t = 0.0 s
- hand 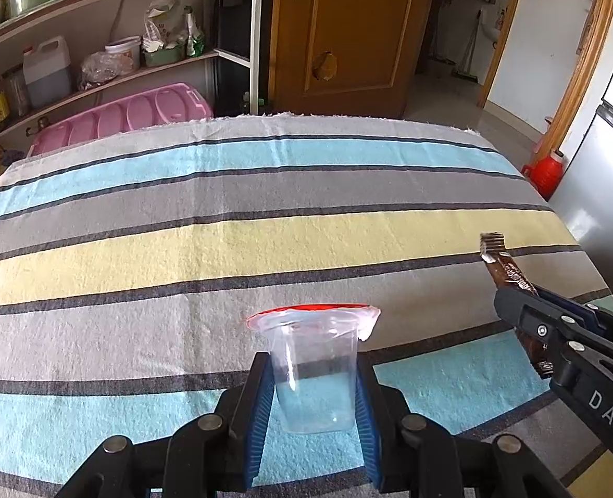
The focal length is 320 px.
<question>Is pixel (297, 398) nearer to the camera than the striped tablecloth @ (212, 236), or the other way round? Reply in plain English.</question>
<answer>For the striped tablecloth @ (212, 236) versus pixel (297, 398), closer to the camera is pixel (297, 398).</answer>
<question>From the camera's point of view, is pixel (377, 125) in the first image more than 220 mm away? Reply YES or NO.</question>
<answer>YES</answer>
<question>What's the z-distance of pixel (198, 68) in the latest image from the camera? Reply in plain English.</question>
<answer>From the look of it, pixel (198, 68) in the latest image is 1031 mm from the camera.</answer>
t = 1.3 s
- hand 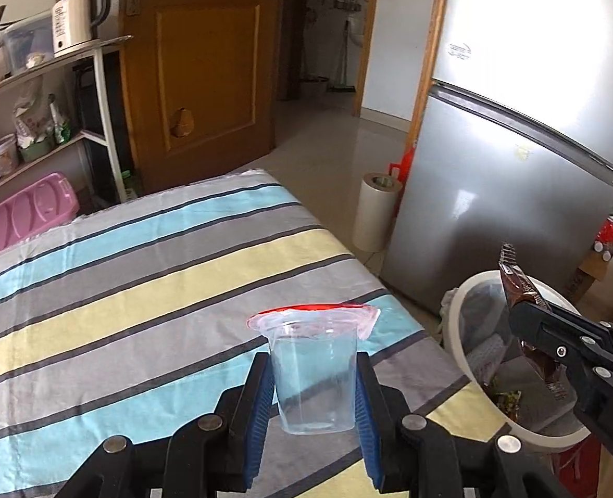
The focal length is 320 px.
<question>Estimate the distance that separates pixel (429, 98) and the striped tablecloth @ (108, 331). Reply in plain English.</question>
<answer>Taking depth into account, pixel (429, 98) and the striped tablecloth @ (108, 331) are 705 mm apart.</answer>
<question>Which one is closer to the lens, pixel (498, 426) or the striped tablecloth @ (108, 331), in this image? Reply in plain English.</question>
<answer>When pixel (498, 426) and the striped tablecloth @ (108, 331) are compared by distance to the camera, the closer is pixel (498, 426).</answer>
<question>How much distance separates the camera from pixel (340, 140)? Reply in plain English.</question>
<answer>The camera's distance to pixel (340, 140) comes out to 1990 mm.</answer>
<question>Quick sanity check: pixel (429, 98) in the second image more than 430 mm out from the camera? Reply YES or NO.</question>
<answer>YES</answer>
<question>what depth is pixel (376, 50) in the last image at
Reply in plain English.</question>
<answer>The z-distance from the camera to pixel (376, 50) in the last image is 2083 mm.</answer>
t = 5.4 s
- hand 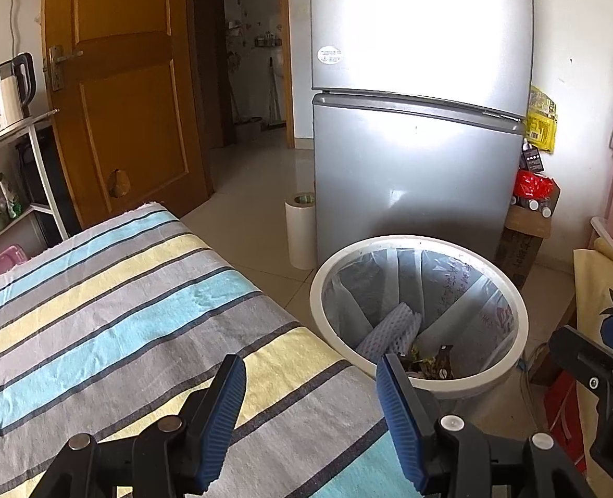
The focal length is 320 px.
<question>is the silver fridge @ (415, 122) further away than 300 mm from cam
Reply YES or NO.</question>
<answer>YES</answer>
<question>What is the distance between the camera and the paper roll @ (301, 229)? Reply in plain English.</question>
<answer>The paper roll @ (301, 229) appears at a camera distance of 1073 mm.</answer>
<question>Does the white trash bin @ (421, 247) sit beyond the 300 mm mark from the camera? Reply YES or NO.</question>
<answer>YES</answer>
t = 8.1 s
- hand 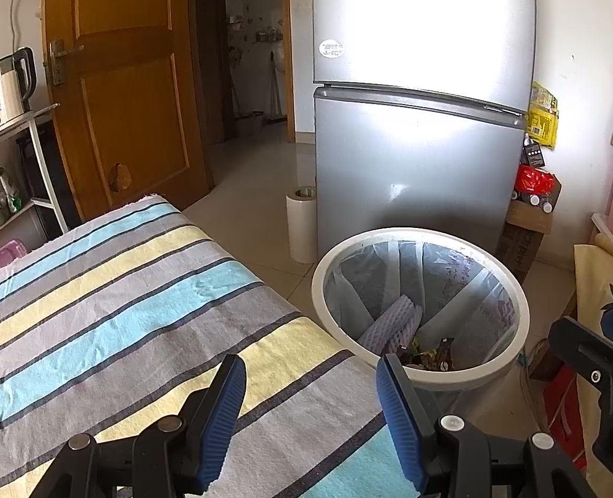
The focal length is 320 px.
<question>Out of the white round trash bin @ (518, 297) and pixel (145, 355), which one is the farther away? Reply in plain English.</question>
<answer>Between the white round trash bin @ (518, 297) and pixel (145, 355), the object deeper in the scene is the white round trash bin @ (518, 297).</answer>
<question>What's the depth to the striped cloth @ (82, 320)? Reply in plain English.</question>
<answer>The camera's distance to the striped cloth @ (82, 320) comes out to 236 mm.</answer>
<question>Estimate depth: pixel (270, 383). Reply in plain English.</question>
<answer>Seen from the camera, pixel (270, 383) lies at a depth of 186 mm.</answer>
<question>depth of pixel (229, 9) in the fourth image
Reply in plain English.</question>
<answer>Along the camera's viewing axis, pixel (229, 9) in the fourth image is 2590 mm out.</answer>
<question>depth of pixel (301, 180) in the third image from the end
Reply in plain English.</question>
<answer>Measured from the camera, pixel (301, 180) in the third image from the end is 1500 mm away.</answer>
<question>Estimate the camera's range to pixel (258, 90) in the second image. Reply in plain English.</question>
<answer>Relative to the camera, pixel (258, 90) in the second image sits at a depth of 1412 mm.</answer>
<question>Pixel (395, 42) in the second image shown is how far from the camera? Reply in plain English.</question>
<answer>The scene depth at pixel (395, 42) in the second image shown is 1960 mm.</answer>
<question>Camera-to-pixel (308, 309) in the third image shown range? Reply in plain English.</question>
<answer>The picture puts pixel (308, 309) in the third image shown at a depth of 979 mm.</answer>
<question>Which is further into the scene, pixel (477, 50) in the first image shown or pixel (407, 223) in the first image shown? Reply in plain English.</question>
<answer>Given pixel (477, 50) in the first image shown and pixel (407, 223) in the first image shown, the farther one from the lens is pixel (477, 50) in the first image shown.</answer>
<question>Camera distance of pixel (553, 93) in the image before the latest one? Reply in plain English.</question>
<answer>The picture puts pixel (553, 93) in the image before the latest one at a depth of 738 mm.</answer>
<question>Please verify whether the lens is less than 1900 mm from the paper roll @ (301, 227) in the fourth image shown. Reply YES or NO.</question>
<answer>YES</answer>
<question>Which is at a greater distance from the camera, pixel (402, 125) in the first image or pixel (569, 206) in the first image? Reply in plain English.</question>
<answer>When pixel (402, 125) in the first image and pixel (569, 206) in the first image are compared by camera distance, the farther is pixel (569, 206) in the first image.</answer>
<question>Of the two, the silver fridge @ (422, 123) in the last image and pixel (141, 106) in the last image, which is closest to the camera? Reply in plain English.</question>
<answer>Between the silver fridge @ (422, 123) in the last image and pixel (141, 106) in the last image, the one closer to the camera is the silver fridge @ (422, 123) in the last image.</answer>
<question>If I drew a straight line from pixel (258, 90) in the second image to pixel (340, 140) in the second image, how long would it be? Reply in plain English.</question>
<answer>The real-world distance between pixel (258, 90) in the second image and pixel (340, 140) in the second image is approximately 737 mm.</answer>
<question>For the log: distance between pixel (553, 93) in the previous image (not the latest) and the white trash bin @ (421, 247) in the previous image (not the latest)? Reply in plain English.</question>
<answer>Between pixel (553, 93) in the previous image (not the latest) and the white trash bin @ (421, 247) in the previous image (not the latest), the distance is 912 mm.</answer>
